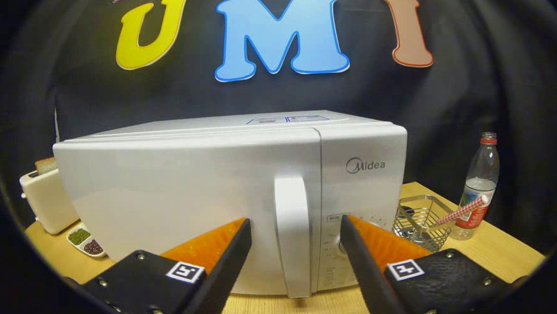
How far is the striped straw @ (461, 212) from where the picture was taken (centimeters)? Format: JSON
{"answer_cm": 17.5}

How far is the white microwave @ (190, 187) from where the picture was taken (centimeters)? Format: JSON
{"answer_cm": 13.9}

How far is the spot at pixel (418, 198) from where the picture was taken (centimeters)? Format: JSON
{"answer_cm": 27.0}

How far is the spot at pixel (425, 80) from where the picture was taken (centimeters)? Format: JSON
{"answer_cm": 40.9}

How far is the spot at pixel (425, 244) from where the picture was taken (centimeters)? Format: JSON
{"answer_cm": 22.1}

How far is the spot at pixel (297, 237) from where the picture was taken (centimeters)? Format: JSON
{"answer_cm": 12.0}

